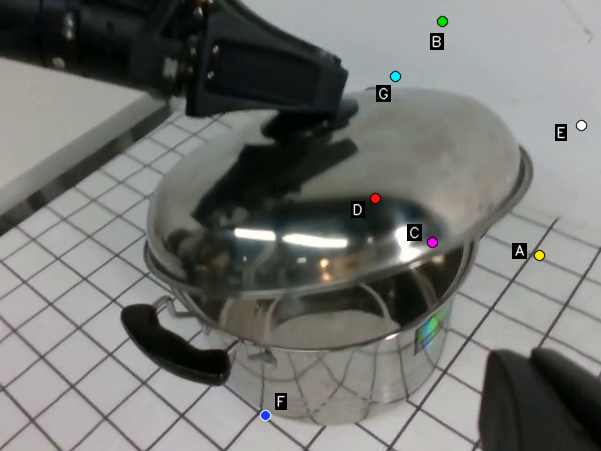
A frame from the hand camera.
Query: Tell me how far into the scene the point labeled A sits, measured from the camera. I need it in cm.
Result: 56
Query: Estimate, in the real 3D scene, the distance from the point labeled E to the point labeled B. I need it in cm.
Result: 14
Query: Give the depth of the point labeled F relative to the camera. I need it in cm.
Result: 46
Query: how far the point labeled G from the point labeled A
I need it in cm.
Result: 23
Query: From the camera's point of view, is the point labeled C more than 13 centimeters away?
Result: yes
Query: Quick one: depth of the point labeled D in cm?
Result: 28
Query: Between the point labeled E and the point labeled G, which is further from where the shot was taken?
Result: point labeled G
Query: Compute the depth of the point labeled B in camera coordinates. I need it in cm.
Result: 47
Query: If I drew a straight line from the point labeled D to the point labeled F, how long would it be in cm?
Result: 25
